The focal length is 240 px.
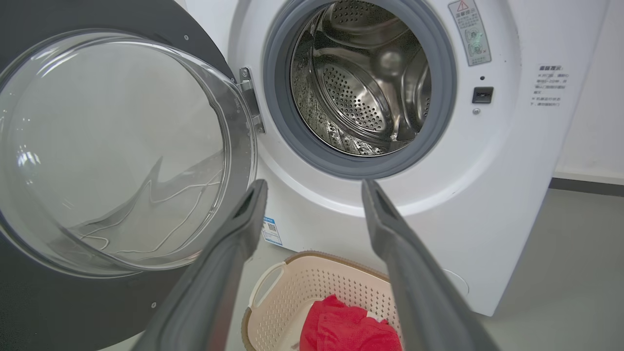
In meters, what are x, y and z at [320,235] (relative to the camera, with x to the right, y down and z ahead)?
(0.028, 0.160, 0.618)

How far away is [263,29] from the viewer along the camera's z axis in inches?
16.86

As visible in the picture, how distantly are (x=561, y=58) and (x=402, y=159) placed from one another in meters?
0.232

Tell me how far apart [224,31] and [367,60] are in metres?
0.443

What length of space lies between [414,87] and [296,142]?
1.371 feet

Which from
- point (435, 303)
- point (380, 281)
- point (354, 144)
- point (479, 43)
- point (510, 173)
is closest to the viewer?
point (435, 303)

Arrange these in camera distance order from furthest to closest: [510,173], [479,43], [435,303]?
[510,173] > [479,43] > [435,303]

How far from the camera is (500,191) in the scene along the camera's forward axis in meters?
0.354

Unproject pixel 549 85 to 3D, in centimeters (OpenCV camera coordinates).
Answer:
(27.9, -10.2, 26.7)

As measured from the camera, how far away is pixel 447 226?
1.406 ft

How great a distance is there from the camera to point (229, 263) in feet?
0.238

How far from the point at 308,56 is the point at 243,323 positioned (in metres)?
0.741

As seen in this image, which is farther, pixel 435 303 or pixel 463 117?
pixel 463 117

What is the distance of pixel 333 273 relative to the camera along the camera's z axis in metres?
0.557

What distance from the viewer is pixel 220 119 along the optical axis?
1.544 feet

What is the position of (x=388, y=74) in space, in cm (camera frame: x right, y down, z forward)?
(23.6, -29.7, 71.9)

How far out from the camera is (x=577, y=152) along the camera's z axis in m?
0.733

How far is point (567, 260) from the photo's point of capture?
588 mm

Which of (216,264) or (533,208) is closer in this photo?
(216,264)

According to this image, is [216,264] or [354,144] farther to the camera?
[354,144]

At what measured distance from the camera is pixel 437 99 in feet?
1.144

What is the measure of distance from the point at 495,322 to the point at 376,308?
0.262 m

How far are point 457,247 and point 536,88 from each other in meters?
0.292
